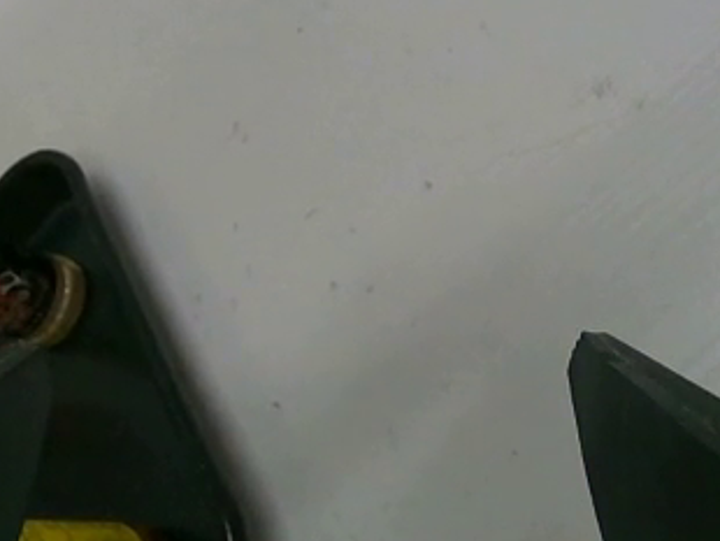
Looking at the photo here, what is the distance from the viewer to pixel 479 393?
0.262m

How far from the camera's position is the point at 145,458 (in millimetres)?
332

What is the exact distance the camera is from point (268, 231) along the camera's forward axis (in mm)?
328

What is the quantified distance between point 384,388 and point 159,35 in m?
0.209

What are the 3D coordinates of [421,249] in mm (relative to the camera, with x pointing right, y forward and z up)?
(19, 287, 7)

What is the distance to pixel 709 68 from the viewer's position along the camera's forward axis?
0.247m

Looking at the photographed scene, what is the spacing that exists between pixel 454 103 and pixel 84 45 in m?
0.224

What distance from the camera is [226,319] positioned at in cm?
32.8

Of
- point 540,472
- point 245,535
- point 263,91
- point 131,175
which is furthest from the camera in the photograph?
point 131,175

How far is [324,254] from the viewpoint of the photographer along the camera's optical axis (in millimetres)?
310

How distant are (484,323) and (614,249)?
0.141 ft

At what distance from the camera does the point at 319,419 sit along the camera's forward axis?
292 millimetres

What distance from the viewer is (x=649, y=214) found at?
24.7 centimetres

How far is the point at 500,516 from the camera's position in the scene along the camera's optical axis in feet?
0.814

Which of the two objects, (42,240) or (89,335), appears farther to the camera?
(42,240)

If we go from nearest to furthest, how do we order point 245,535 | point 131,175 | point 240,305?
point 245,535 < point 240,305 < point 131,175

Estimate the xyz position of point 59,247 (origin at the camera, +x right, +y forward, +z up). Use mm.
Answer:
(-133, 400, 10)

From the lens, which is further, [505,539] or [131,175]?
[131,175]

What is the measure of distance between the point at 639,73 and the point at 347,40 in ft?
0.375

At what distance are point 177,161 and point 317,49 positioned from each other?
0.076 m

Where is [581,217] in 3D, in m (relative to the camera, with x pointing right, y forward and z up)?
(0.062, 0.258, 0.015)

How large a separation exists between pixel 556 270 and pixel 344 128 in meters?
0.100
